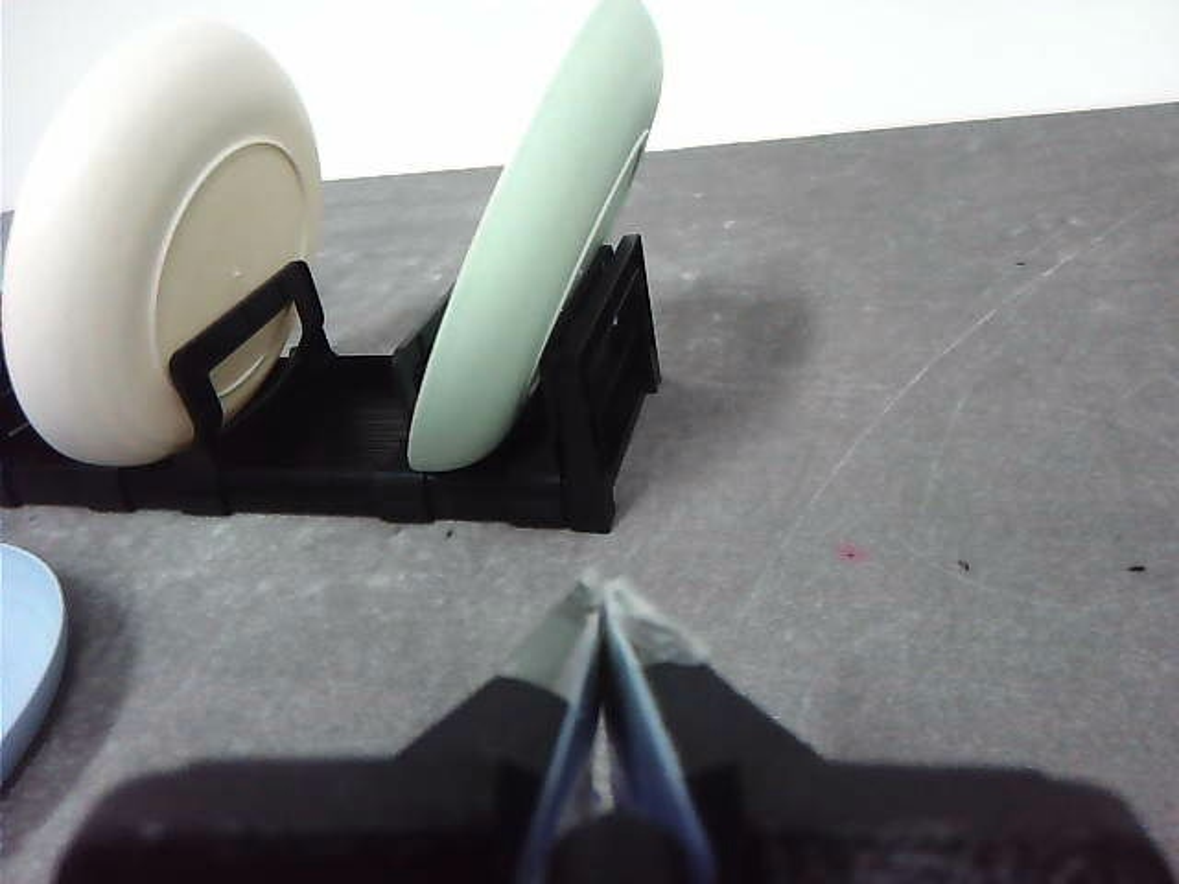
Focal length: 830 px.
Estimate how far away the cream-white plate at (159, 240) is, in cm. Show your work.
Physical size: about 17.9 cm
Edges: (32, 424), (264, 50)
Size in pixels = sqrt((264 - 32)^2 + (424 - 50)^2) = 440 px
Depth = focal length * physical size / size in pixels = 830 * 17.9 / 440 = 33.8 cm
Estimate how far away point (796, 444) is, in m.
0.359
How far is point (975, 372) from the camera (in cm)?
38.2
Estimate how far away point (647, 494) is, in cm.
34.7
